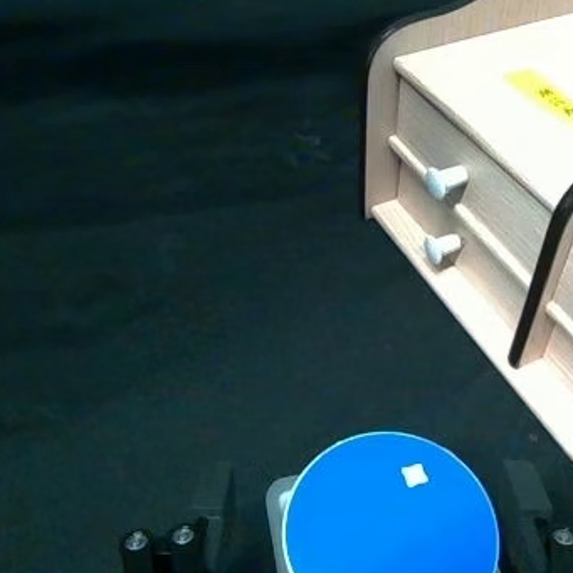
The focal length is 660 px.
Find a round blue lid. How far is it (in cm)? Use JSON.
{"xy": [387, 528], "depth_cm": 16.4}
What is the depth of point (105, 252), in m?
0.309
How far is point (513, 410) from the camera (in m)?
0.250
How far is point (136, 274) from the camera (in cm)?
29.9
